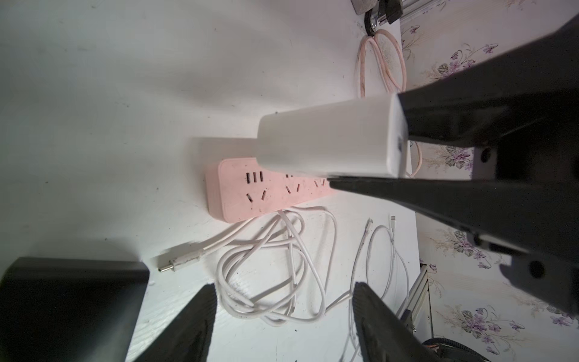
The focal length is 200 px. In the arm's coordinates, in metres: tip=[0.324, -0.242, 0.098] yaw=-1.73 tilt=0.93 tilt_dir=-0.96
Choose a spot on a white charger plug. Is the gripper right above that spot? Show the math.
White charger plug: pixel (328, 141)
Going straight down, the gripper lands at: (207, 258)
Error right in the image ~ -0.008 m (measured parallel to the ground, though from here the point appears right of the landing spot)
Error up in the image ~ 0.060 m
Image right, in the arm's axes = (cos(yaw), sin(yaw)) = (cos(-1.73), sin(-1.73)) = (-0.159, -0.987)
Image up, in the arm's axes = (-sin(yaw), cos(yaw)) = (0.987, -0.159)
Move = error right * image right + error up * image up = -0.008 * (-0.159, -0.987) + 0.060 * (0.987, -0.159) = (0.060, -0.002) m
New position = tip + move = (0.324, -0.242) + (0.060, -0.002) = (0.384, -0.244) m
Distance to move = sqrt(0.060**2 + (-0.002)**2) = 0.060 m
Lined up (within 0.02 m)? 0.060 >= 0.02, so no
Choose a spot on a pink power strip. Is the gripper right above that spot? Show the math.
Pink power strip: pixel (250, 190)
Going straight down, the gripper lands at: (207, 258)
Error right in the image ~ 0.020 m
Error up in the image ~ 0.049 m
Image right, in the arm's axes = (cos(yaw), sin(yaw)) = (cos(-1.73), sin(-1.73)) = (-0.159, -0.987)
Image up, in the arm's axes = (-sin(yaw), cos(yaw)) = (0.987, -0.159)
Move = error right * image right + error up * image up = 0.020 * (-0.159, -0.987) + 0.049 * (0.987, -0.159) = (0.045, -0.028) m
New position = tip + move = (0.324, -0.242) + (0.045, -0.028) = (0.369, -0.270) m
Distance to move = sqrt(0.045**2 + (-0.028)**2) = 0.053 m
Lined up (within 0.02 m)? 0.053 >= 0.02, so no
